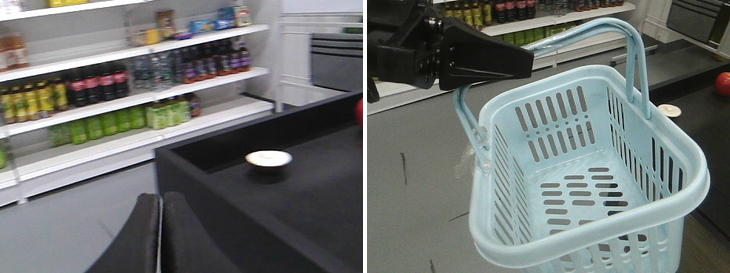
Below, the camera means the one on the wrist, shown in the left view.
Prompt: What's the z-distance of the shallow white dish at pixel <269, 158> from the camera? No need to be exact.
Response: Around 0.8 meters.

Prompt: What's the camera's distance to the spot at pixel <97, 45>? No need to be exact.
Response: Around 2.5 meters.

Prompt: The spot at pixel <95, 159> or the spot at pixel <233, 104>, which one's closer?
Response: The spot at pixel <95, 159>.

Prompt: When you look at this photo, can you tell me which of the two, the spot at pixel <88, 14> or the spot at pixel <330, 104>, is positioned farther away from the camera that took it?
Response: The spot at pixel <88, 14>.

